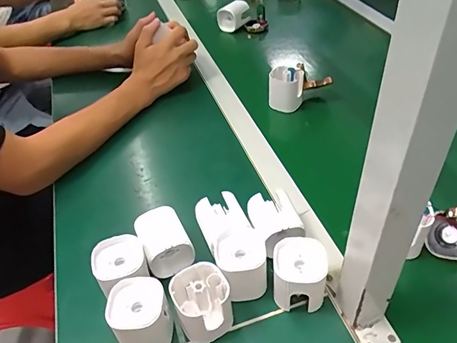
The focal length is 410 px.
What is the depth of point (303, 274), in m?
0.415
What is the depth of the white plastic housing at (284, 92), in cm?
71.7
